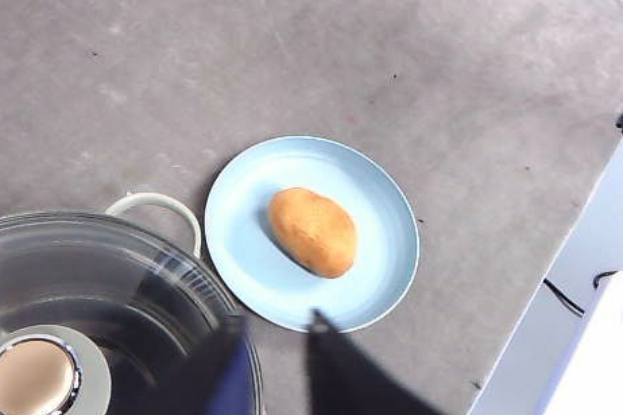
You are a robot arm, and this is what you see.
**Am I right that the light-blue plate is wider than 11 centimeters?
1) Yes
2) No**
1

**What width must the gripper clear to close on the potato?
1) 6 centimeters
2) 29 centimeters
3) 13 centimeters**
1

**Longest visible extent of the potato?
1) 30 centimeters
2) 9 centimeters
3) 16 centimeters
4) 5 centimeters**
2

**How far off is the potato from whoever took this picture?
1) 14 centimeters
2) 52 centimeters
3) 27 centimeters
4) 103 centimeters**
2

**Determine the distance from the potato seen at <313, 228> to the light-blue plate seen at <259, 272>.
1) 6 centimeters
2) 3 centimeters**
1

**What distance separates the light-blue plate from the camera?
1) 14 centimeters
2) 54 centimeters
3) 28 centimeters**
2

